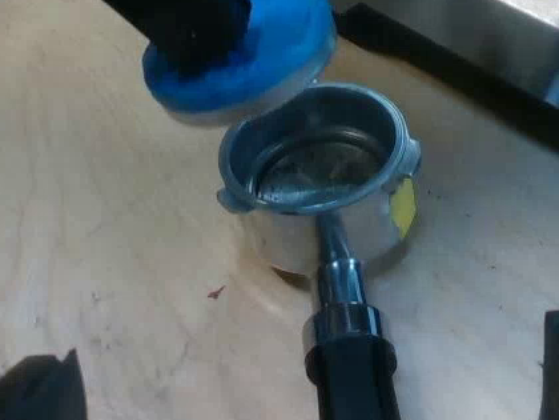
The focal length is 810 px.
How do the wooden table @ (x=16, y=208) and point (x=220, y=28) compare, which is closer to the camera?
Point (x=220, y=28)
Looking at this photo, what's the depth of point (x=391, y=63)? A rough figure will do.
Roughly 33 cm
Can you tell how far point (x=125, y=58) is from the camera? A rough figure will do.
Roughly 35 cm
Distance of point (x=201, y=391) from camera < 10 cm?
No
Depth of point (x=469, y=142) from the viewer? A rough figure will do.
Roughly 30 cm
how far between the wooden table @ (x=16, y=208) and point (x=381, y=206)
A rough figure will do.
Roughly 14 cm
